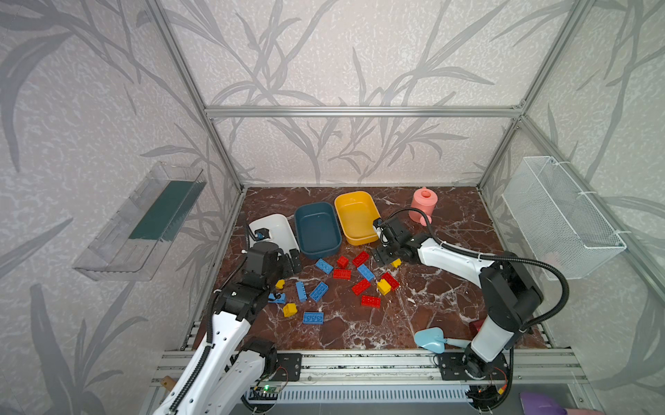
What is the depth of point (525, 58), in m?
0.840
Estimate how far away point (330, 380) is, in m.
0.739
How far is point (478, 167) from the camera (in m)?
1.195
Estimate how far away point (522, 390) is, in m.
0.712
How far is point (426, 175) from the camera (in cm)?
123.6
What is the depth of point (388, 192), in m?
1.212
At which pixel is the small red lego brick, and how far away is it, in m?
(343, 261), 0.938 m
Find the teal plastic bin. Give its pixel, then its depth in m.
(317, 224), 1.112 m
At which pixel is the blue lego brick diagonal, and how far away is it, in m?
(319, 291), 0.881 m
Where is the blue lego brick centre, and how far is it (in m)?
(369, 275), 0.916 m
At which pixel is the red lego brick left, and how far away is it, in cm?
(343, 274), 92.5 cm
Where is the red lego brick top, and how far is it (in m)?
(360, 258), 0.967 m
